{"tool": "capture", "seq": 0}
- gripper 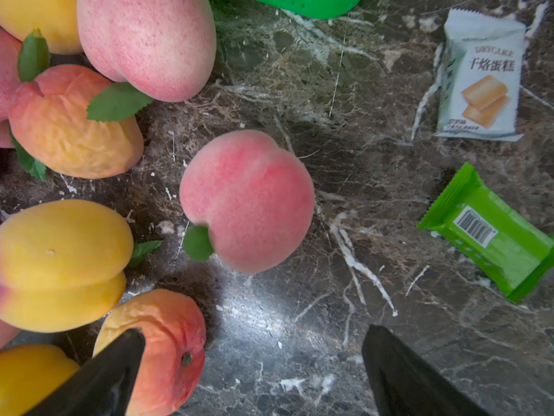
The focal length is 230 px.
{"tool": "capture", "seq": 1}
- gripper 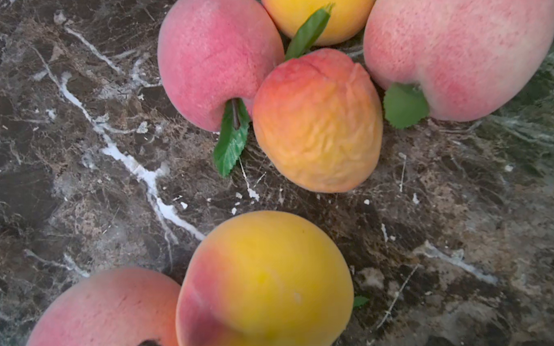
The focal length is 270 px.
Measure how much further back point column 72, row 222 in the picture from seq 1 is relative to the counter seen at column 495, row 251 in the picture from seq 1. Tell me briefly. Something like 0.073 metres.
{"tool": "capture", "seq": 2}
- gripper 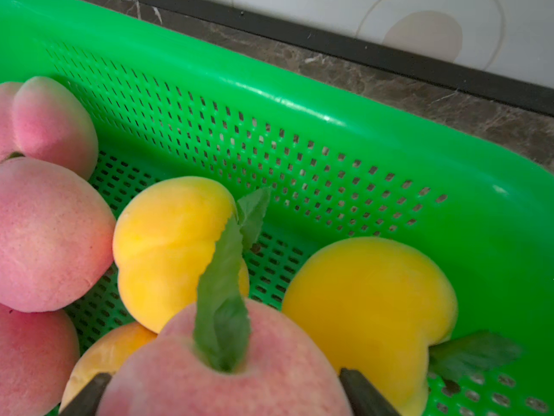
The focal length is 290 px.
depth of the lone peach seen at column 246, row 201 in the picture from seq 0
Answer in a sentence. Its depth is about 0.117 metres.
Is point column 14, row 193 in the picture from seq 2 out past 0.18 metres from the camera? no
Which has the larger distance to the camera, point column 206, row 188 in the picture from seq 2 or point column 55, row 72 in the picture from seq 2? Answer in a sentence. The more distant is point column 55, row 72 in the picture from seq 2.
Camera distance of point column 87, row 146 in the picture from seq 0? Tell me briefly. Estimated at 0.139 metres.
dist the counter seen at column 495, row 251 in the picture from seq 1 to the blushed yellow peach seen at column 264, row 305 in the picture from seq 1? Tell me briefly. 0.141 metres or so.
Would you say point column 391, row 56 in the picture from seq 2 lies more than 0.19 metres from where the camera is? yes
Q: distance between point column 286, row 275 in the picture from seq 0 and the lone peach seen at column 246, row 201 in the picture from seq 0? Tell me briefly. Looks like 0.095 metres.
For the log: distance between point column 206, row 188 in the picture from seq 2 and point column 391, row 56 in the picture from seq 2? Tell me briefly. About 0.210 metres, straight-line.
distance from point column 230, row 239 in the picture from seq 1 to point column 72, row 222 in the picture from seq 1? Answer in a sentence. That's roughly 0.176 metres.
